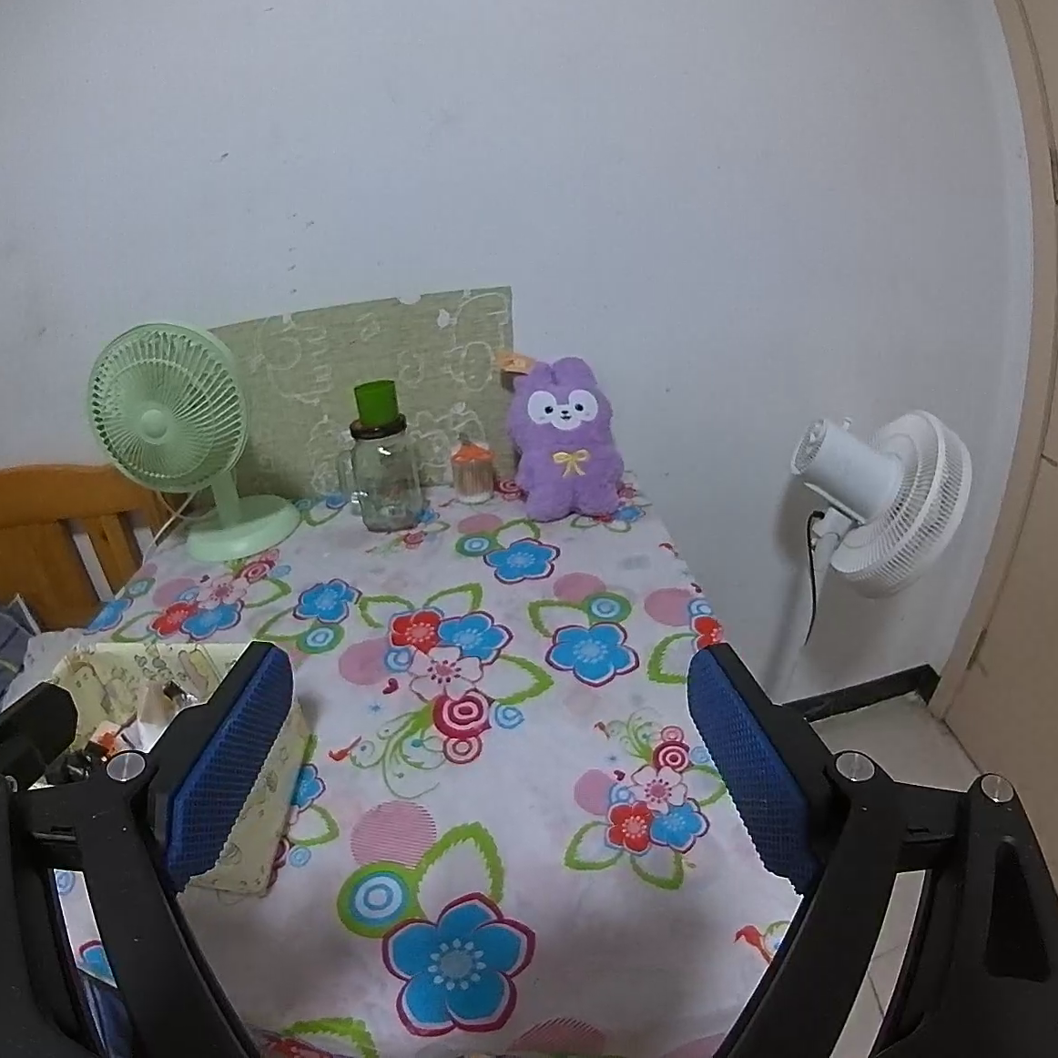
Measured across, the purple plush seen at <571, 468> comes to 12.3 cm.
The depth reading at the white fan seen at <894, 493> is 63.9 cm.
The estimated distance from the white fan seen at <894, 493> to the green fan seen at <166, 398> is 94.3 cm.
